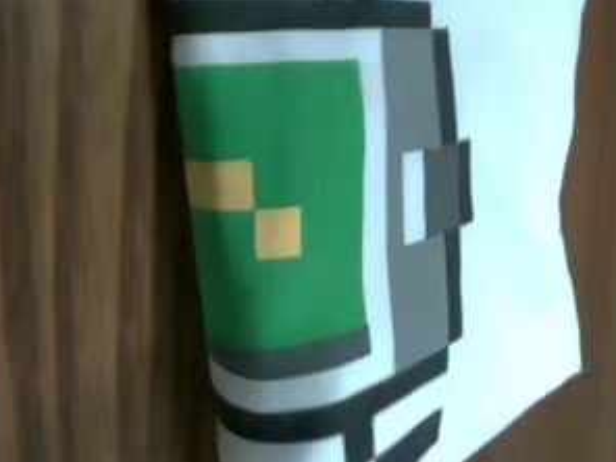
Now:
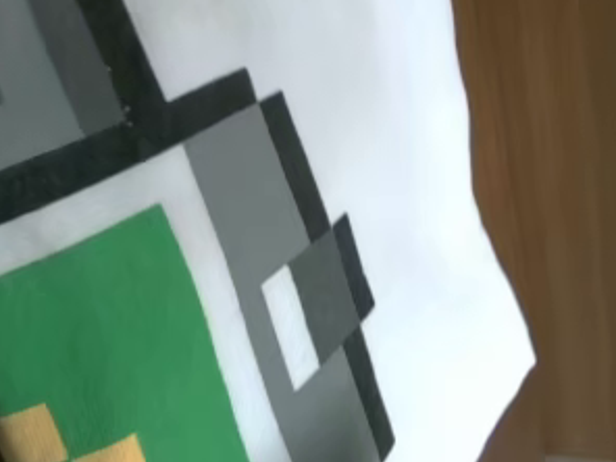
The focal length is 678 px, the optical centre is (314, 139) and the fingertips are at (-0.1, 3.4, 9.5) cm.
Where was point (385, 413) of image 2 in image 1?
[460, 309]
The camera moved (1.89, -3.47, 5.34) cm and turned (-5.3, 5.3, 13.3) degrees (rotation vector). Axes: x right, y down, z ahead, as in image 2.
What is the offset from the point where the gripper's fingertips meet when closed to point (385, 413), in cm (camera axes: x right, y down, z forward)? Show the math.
Same point in image 1: (460, 309)
Lens distortion: small
Without the rotation = (460, 309) rotated by (5.3, -5.3, -13.3) degrees = (421, 212)
Disparity in y = 212 - 413 = -201 px
Pixels from centre = 212 - 139 = 73 px
Depth = (focal length * move down - pixels from centre * move ahead) / disparity = (678 * (-3.47) - 73 * 5.34) / (-201) = (-2352.66 - 389.82) / (-201) = -2742.48 / (-201) = 13.6 cm
Right of the camera = (x - centre x) * depth / focal length = (385 - 314) * 13.6 / 678 = 1.4 cm
Down from the camera = (y - centre y) * depth / focal length = (413 - 139) * 13.6 / 678 = 5.5 cm
Offset = (right, down, depth) - fingertips = (1.4, 5.5, 13.6) - (-0.1, 3.4, 9.5) = (1.5, 2.1, 4.1) cm
If I closed now, would that point be between the fingertips? no
